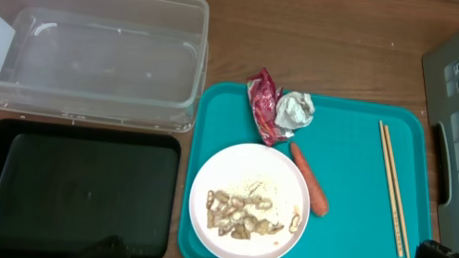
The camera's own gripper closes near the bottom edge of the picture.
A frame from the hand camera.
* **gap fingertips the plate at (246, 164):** 40 centimetres
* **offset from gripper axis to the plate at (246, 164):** left: 4 centimetres / down: 17 centimetres
